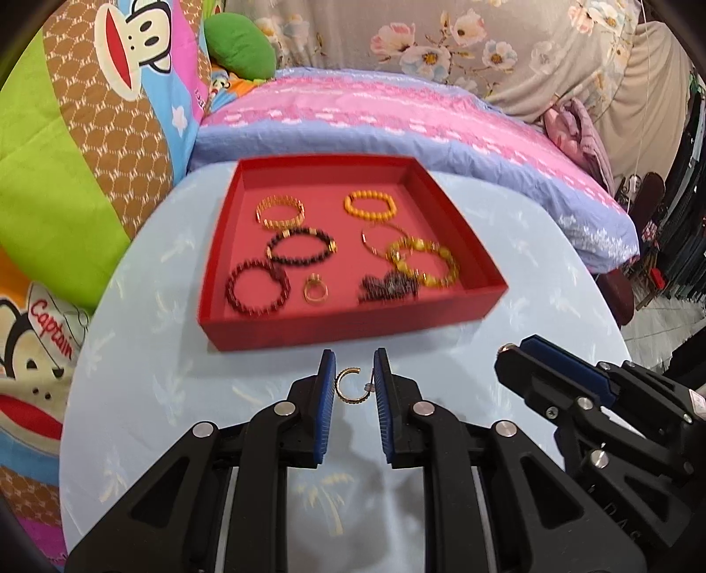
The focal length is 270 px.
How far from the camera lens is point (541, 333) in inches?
9.27

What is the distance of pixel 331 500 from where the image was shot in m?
0.137

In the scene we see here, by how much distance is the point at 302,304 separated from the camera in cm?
23.0

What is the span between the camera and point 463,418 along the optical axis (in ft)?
0.591

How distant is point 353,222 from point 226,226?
14.3cm

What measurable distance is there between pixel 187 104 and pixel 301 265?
407 millimetres

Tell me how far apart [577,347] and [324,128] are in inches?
19.99

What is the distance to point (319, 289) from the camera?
9.56 inches

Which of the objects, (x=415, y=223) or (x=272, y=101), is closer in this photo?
(x=415, y=223)

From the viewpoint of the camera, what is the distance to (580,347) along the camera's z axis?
0.743ft

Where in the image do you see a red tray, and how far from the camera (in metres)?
[335,337], 0.202 metres

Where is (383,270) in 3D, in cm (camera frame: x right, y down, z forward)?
(3.0, -1.5, 26.5)

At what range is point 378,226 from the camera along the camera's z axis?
30.8cm

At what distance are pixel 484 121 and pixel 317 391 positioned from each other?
3.163 feet

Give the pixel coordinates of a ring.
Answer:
(316, 290)

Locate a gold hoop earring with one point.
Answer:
[348, 388]

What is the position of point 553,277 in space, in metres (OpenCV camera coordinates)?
(0.271, -0.012, 0.293)

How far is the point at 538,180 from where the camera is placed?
459 millimetres

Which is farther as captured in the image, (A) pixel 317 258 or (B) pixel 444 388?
(A) pixel 317 258
